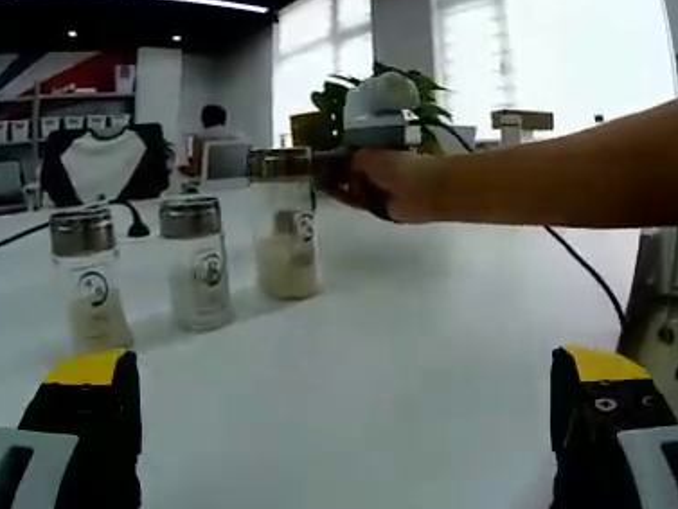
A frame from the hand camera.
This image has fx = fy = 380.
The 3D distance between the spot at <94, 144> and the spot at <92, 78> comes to 4.178 meters.
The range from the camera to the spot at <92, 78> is 3.832 meters.
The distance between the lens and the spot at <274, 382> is 0.194 meters.
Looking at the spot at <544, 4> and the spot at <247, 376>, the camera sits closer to the spot at <247, 376>.
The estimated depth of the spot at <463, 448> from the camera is 0.136 meters.
